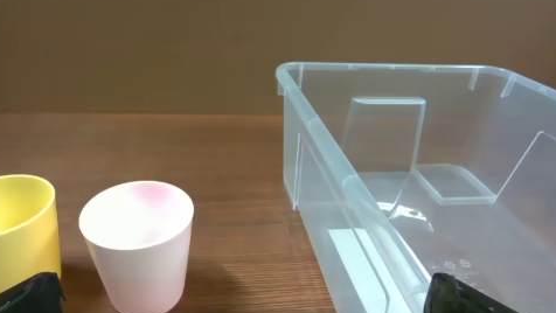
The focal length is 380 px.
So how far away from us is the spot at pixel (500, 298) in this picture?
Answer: Roughly 33.0 cm.
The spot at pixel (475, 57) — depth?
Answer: Roughly 64.0 cm.
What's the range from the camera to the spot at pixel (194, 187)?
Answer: Roughly 43.0 cm.
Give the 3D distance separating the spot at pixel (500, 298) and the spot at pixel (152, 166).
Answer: Roughly 38.2 cm.
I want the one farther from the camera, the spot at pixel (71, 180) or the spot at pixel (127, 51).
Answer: The spot at pixel (127, 51).
